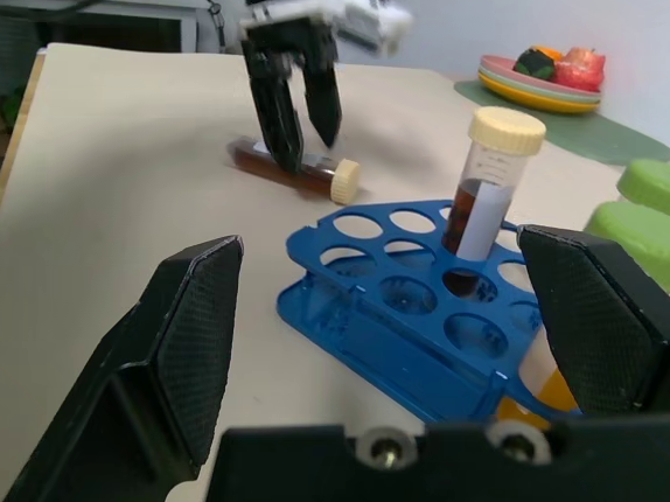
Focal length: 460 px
The point at <165, 358> is how far from the camera?
(a) 6 centimeters
(b) 4 centimeters
a
What's the depth of the point at <5, 241> in this frame?
(a) 26 centimeters
(b) 18 centimeters
a
Let me check the distance from the point at <435, 340> to the point at <611, 117>.
(a) 102 centimeters
(b) 69 centimeters
b
Tell me which of the point at <611, 117> and the point at <162, 200> sits nearer to the lens.
(a) the point at <162, 200>
(b) the point at <611, 117>
a
distance from the point at <5, 241> to the point at <165, 358>?
(a) 25 centimeters
(b) 41 centimeters
a
how far away is the point at <417, 367> from the camera in this shot
(a) 20 centimeters
(b) 12 centimeters
(c) 7 centimeters
(d) 4 centimeters
a
Now find how far the point at <162, 200> is from the point at <417, 367>.
(a) 21 centimeters
(b) 38 centimeters
a
